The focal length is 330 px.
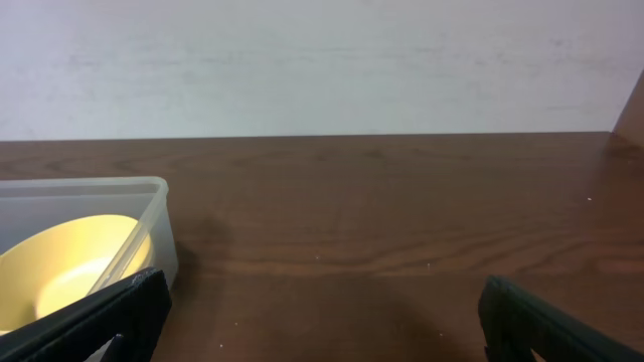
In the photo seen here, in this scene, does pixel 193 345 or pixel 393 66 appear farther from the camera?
pixel 393 66

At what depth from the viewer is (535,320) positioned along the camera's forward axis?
69 millimetres

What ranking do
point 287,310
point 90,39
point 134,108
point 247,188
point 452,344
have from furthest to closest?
1. point 134,108
2. point 90,39
3. point 247,188
4. point 287,310
5. point 452,344

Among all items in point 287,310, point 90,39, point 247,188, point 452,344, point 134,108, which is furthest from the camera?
point 134,108

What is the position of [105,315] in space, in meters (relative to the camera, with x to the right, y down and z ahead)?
(-0.048, 0.030, 0.072)

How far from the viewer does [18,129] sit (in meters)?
0.593

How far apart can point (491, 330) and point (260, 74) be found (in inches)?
20.60

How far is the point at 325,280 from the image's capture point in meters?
0.318

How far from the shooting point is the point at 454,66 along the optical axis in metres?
0.544

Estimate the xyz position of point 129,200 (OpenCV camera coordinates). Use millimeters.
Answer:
(-176, 19, 302)

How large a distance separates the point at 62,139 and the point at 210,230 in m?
0.433

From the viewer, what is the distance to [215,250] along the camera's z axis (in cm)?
35.3

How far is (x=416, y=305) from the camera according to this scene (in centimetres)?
29.1

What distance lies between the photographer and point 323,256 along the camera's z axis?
0.343 metres

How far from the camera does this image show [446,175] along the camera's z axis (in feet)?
1.585

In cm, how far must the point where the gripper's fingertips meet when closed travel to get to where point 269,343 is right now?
19.7

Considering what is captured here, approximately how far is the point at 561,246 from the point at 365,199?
0.731 feet

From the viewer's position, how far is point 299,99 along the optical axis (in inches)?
22.22

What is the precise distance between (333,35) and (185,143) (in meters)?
0.320

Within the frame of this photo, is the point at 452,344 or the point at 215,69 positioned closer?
the point at 452,344

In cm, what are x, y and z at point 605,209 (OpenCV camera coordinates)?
(36.0, 3.8, 40.7)

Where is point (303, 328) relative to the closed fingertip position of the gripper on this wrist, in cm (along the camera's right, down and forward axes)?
(-1.3, 9.0, 17.8)

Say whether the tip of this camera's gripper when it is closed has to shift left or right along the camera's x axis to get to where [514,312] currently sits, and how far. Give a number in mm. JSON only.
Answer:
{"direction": "right", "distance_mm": 47}

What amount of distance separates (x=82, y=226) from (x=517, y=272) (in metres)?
0.415

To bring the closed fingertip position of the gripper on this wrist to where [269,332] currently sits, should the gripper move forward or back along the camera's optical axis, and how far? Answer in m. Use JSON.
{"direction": "forward", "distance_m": 0.175}

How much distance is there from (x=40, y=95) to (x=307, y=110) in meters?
0.462

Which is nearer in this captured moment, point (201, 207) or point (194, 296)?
point (194, 296)
